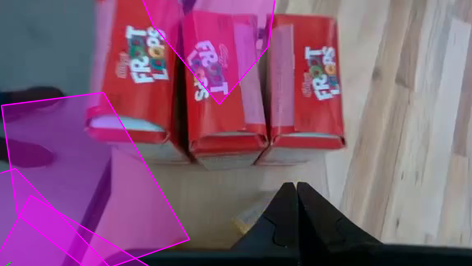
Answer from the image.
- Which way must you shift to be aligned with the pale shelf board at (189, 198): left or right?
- Left
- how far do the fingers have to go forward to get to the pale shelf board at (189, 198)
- Around 10.8 cm
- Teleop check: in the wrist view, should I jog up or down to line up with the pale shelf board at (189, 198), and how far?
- 6.6 cm down
